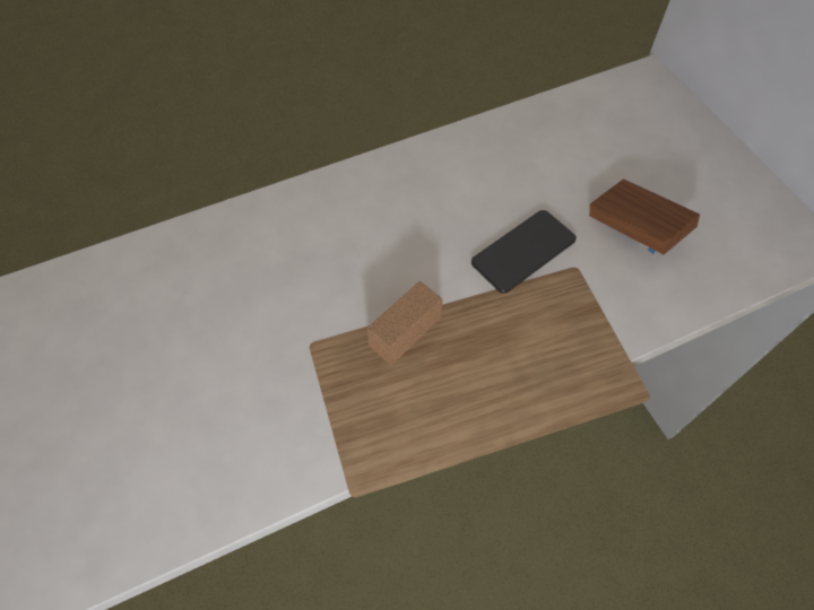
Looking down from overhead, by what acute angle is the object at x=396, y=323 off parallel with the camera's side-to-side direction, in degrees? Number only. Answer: 46
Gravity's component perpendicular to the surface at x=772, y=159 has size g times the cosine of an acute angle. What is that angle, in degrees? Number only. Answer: 90
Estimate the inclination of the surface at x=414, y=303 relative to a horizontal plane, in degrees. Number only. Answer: 0
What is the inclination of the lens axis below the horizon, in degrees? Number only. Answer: 60
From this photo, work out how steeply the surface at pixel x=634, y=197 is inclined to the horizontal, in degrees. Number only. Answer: 15
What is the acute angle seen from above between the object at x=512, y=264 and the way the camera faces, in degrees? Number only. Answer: 52
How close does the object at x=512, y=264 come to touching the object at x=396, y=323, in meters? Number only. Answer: 0.09
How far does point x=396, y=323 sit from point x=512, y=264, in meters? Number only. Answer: 0.21
